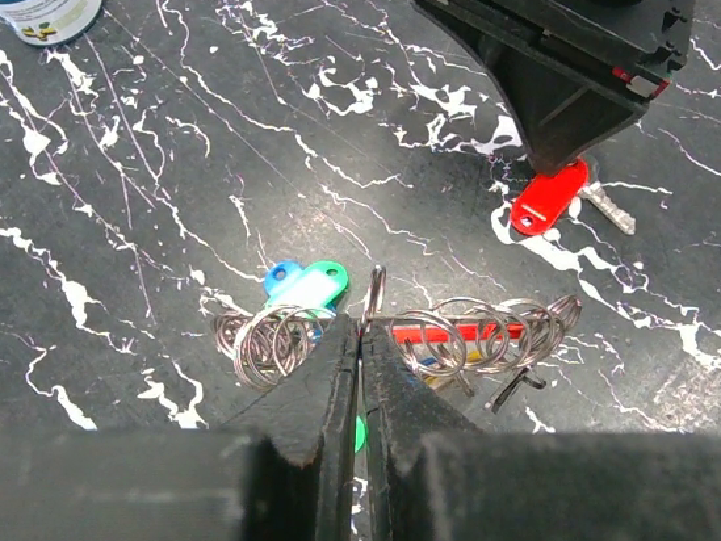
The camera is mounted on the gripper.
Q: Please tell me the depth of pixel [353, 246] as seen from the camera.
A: 29.5 centimetres
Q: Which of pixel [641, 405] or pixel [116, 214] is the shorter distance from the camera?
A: Pixel [641, 405]
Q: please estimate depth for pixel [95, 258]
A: 31.3 centimetres
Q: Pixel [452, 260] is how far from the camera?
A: 28.6 centimetres
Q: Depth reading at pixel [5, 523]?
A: 3.0 centimetres
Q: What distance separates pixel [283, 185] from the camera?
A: 31.2 centimetres
